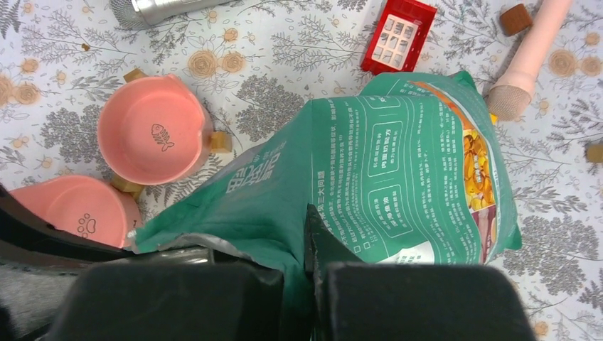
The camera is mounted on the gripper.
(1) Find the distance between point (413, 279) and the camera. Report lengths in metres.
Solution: 0.033 metres
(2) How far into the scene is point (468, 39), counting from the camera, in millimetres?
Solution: 424 millimetres
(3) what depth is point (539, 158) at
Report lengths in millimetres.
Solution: 415 millimetres
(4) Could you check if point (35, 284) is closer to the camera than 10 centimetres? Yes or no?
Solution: No
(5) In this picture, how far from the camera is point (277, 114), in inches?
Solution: 16.3 inches
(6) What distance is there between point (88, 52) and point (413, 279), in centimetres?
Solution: 52.1 centimetres
